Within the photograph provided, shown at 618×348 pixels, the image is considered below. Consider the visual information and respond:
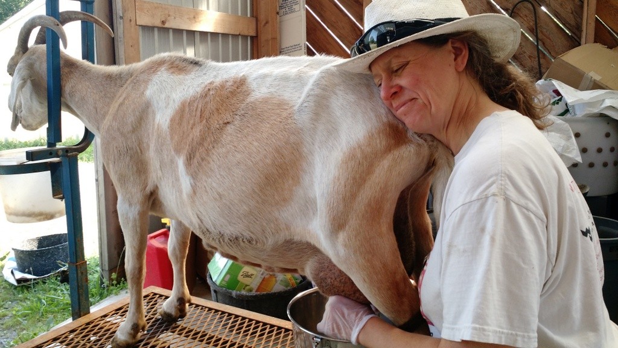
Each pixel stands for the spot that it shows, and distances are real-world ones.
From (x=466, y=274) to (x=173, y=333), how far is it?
219 cm

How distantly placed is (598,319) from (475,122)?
662 millimetres

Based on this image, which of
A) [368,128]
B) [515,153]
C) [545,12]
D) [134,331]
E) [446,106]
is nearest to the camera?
[515,153]

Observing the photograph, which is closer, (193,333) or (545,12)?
(193,333)

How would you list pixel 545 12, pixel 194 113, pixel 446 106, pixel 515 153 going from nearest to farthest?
pixel 515 153 → pixel 446 106 → pixel 194 113 → pixel 545 12

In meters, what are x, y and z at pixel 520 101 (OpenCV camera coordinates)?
(0.71, -0.24, 1.48)

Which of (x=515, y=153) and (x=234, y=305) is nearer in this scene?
(x=515, y=153)

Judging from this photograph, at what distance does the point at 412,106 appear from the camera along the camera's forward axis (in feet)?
4.67

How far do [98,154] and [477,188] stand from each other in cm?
381

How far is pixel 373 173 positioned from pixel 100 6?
10.8 feet

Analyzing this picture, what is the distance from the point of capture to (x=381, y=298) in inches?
66.5

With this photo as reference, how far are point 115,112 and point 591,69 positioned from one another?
14.6 feet

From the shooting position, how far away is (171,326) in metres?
2.82

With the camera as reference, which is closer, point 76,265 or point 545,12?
point 76,265

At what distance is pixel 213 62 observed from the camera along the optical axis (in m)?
2.40

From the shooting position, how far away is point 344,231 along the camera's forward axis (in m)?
1.66

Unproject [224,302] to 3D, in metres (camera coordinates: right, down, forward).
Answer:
(-0.68, 1.03, 3.54)

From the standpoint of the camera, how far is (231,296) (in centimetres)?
348

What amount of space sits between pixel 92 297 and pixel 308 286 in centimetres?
205

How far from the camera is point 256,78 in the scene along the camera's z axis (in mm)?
2043

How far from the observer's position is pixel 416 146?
63.6 inches

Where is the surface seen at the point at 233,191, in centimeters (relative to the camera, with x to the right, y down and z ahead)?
(-33, 8, 193)

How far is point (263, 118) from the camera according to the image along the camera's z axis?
1.88 meters
